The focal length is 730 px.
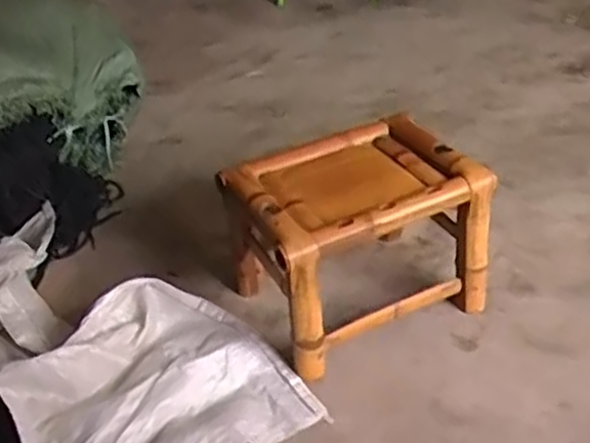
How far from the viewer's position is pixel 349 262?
1.362 metres

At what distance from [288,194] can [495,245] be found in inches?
18.37

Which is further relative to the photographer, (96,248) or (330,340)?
(96,248)

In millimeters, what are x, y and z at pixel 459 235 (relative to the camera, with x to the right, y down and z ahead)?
(272, 23, 1220)

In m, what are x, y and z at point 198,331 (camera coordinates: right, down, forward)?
(-0.165, 0.188, 1.239)

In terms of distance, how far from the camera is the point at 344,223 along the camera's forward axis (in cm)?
108.1

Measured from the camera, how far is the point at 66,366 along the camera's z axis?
1.144m

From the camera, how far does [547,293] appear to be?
50.26 inches

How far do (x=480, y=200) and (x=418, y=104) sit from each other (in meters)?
0.800

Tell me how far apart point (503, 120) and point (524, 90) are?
0.725 feet

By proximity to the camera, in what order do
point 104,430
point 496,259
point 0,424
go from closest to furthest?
point 0,424, point 104,430, point 496,259

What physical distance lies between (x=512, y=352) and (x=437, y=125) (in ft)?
2.497

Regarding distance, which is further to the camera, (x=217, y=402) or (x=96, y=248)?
(x=96, y=248)

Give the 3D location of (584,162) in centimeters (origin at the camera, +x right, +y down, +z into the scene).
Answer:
(63.7, -13.0, 163.3)

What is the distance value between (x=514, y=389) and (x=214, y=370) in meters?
0.463

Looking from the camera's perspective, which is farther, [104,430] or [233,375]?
[233,375]

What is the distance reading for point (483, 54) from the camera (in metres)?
2.285

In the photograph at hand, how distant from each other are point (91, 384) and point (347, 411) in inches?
16.60

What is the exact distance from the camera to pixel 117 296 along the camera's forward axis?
1.230 m

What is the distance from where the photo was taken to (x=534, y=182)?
156.6 centimetres

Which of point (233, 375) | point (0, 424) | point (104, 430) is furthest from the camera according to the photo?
point (233, 375)

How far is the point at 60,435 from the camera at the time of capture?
1066mm

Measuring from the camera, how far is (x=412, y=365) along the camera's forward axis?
3.859ft
